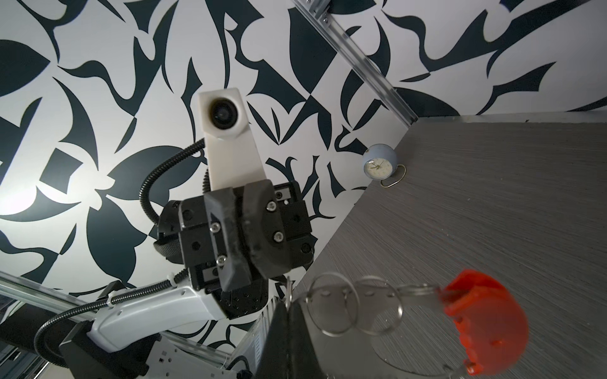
Which is further into the scene, pixel [97, 37] or pixel [516, 204]?
pixel [97, 37]
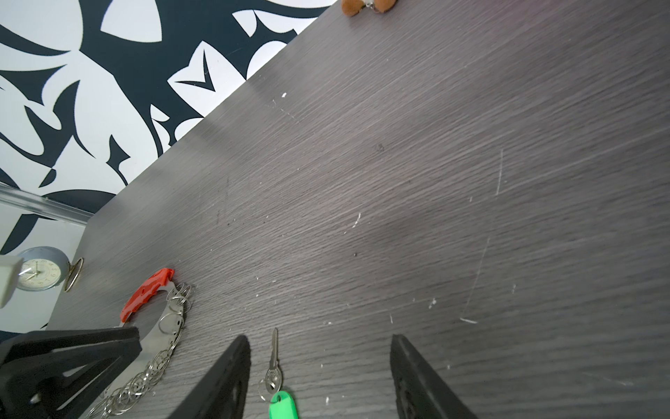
Which is further into the scene, pixel [558, 66] or pixel [136, 162]?
pixel [136, 162]
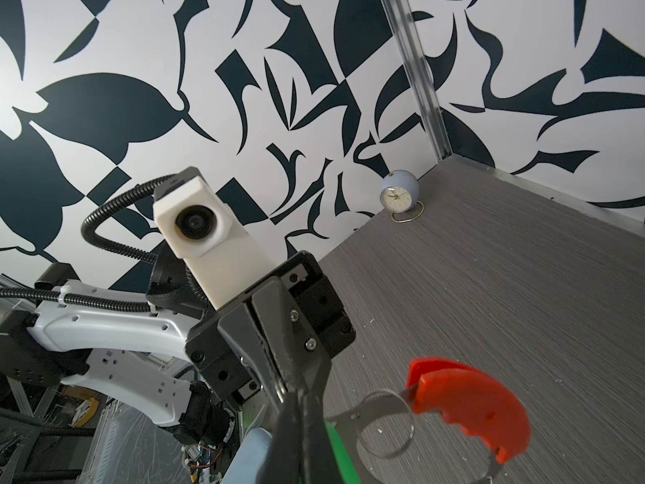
Which is further into the scene, pixel [460, 462] or pixel [427, 325]?
pixel [427, 325]
